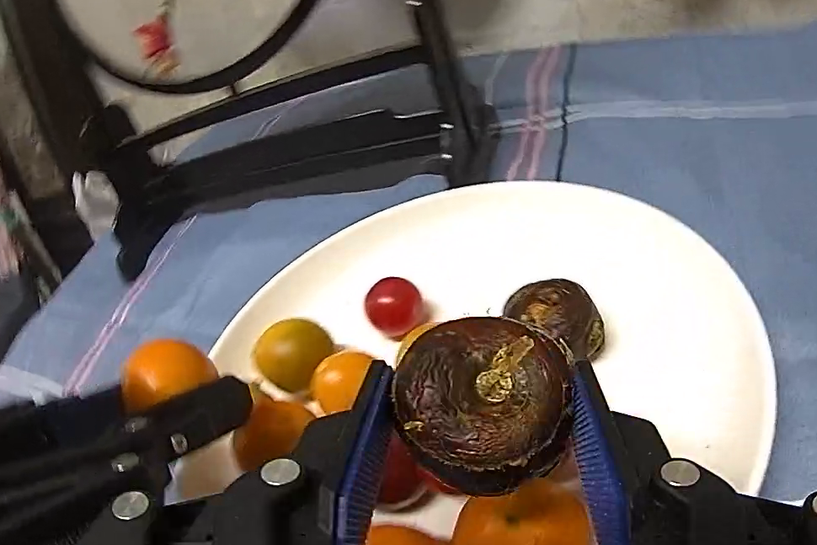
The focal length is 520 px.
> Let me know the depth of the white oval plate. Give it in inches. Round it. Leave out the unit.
8
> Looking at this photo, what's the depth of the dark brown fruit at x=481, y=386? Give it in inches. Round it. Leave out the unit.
4
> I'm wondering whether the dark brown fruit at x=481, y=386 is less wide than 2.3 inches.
yes
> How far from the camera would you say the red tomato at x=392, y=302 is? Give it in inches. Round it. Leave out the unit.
10
